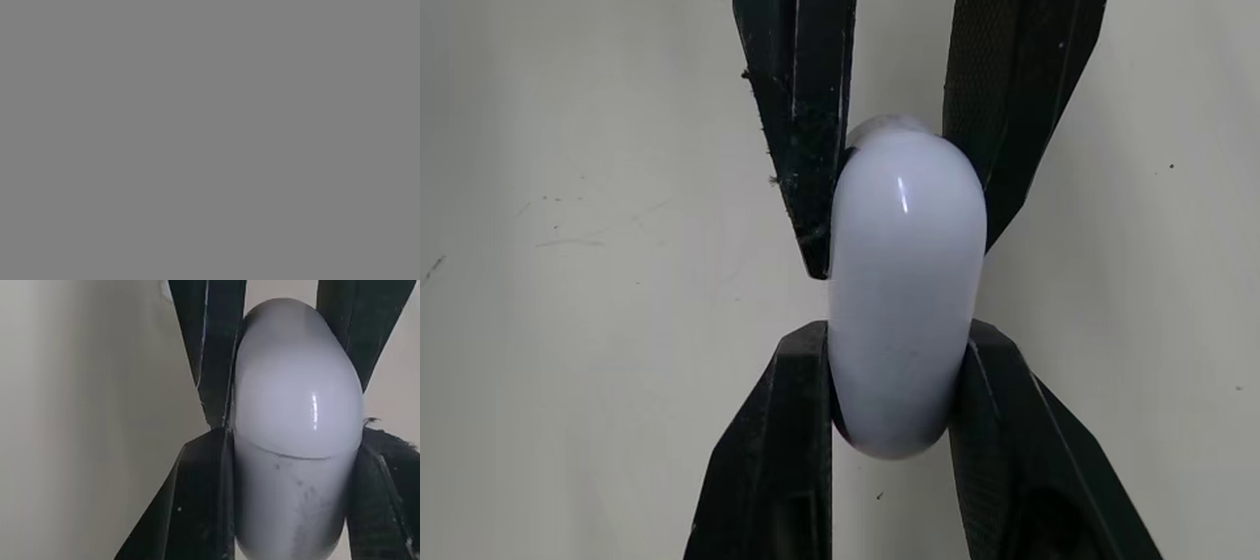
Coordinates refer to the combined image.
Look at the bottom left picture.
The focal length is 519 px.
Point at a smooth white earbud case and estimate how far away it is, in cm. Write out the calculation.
Location: (292, 479)
Edge pixels: (234, 437), (362, 437)
Size in pixels = 362 - 234 = 128 px
Physical size: about 1.9 cm
Depth = focal length * physical size / size in pixels = 519 * 1.9 / 128 = 7.7 cm
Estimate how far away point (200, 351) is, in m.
0.096
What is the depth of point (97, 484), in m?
0.178
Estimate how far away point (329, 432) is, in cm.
7.4
